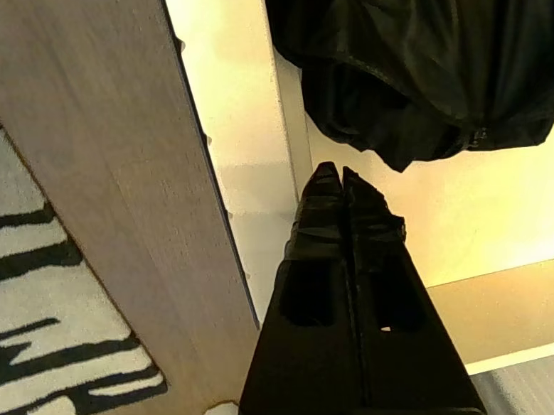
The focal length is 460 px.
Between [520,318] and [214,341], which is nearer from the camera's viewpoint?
[520,318]

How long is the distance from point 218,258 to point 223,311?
10.7cm

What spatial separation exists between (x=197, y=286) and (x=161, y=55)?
336 mm

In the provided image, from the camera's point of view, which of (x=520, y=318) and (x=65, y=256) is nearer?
(x=520, y=318)

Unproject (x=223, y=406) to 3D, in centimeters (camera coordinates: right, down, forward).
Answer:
(-9.7, 36.5, 83.7)

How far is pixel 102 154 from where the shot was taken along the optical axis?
1.778ft

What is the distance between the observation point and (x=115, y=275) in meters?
0.639

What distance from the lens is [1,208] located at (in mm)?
554

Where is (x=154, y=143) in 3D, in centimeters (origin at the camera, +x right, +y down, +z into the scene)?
(-14.4, -7.6, 54.6)

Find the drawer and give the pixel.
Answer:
(511, 208)

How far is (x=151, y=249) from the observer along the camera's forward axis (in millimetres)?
627

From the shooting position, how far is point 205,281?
67.6cm

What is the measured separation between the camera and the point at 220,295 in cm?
69.6

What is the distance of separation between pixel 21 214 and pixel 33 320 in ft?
0.583

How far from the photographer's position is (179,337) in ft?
2.389

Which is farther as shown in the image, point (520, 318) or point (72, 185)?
point (72, 185)

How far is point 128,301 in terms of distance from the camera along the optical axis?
0.669 metres

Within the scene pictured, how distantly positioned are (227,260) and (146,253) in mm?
111
